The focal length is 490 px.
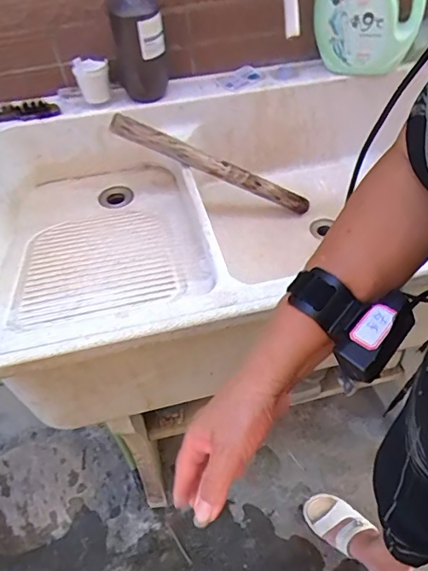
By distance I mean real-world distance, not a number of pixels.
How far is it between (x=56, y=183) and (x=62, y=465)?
70.3 cm

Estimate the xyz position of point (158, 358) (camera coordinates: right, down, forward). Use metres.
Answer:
(-0.073, 0.097, 0.646)

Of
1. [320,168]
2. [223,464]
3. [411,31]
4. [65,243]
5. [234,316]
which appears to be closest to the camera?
[223,464]

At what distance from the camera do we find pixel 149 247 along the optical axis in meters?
0.78

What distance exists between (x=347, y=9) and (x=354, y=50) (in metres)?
0.07

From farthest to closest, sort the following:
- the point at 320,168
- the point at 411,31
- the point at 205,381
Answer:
the point at 320,168 → the point at 411,31 → the point at 205,381

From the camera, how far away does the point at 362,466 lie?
1161 millimetres

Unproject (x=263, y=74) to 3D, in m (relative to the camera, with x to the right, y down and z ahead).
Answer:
(0.100, -0.415, 0.972)

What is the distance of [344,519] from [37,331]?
827 millimetres

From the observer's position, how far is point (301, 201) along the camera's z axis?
990 mm

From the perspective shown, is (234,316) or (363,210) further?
(234,316)

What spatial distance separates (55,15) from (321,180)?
59.2cm

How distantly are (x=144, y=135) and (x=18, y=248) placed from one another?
0.28 m

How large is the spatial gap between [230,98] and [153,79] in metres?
0.15

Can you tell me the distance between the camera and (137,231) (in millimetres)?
830

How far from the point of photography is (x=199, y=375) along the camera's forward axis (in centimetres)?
71.4

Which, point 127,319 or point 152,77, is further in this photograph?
point 152,77

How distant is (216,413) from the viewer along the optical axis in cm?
36.6

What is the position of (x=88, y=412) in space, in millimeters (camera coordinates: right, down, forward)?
(-180, 183, 706)

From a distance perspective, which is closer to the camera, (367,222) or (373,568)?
(367,222)

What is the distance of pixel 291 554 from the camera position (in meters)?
1.06

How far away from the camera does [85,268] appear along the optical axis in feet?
2.43

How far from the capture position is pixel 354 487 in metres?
1.15
